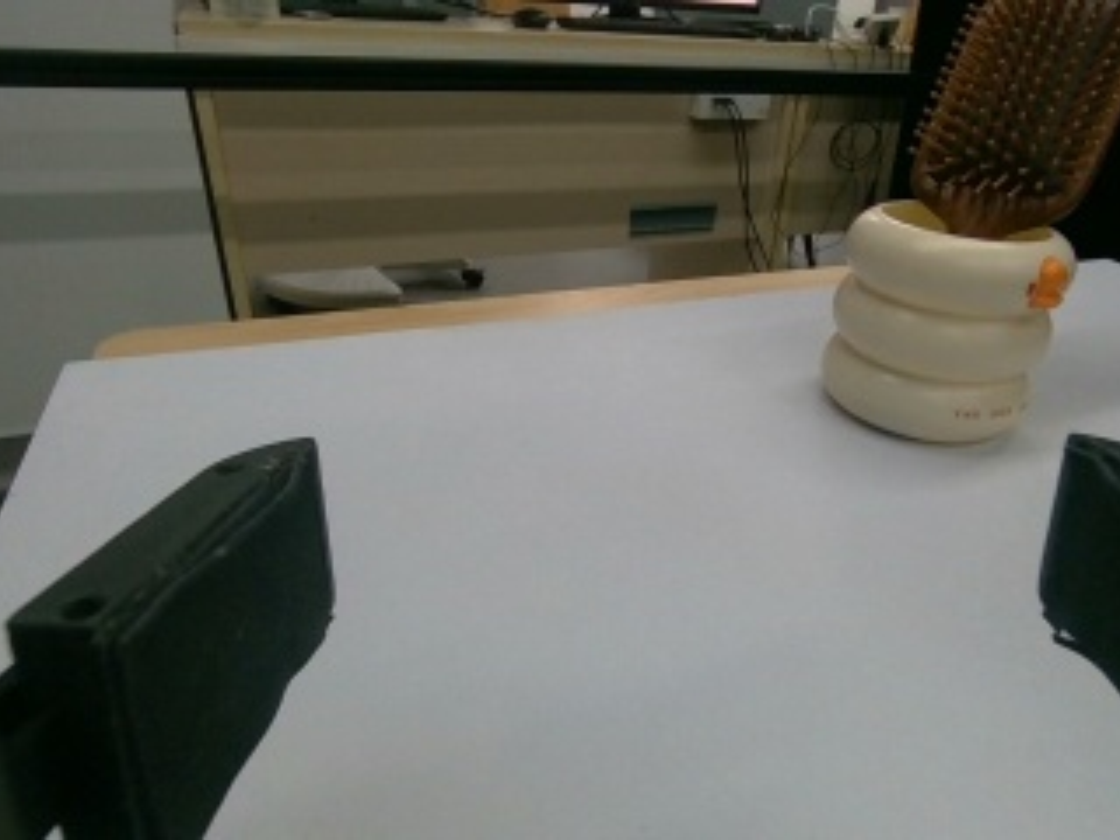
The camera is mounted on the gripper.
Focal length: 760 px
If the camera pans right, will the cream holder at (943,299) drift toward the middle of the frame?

Yes.

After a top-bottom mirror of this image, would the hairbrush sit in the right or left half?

Right.

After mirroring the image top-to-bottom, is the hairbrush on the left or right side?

Right.

